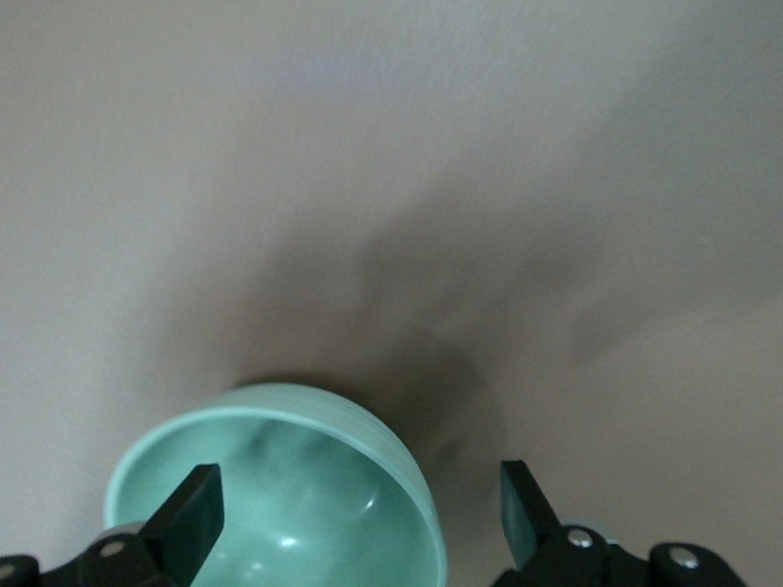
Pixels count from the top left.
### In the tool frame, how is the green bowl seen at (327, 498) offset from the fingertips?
0.8 in to the left; 1.7 in down; 2.2 in forward

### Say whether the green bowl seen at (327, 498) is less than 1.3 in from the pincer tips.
no

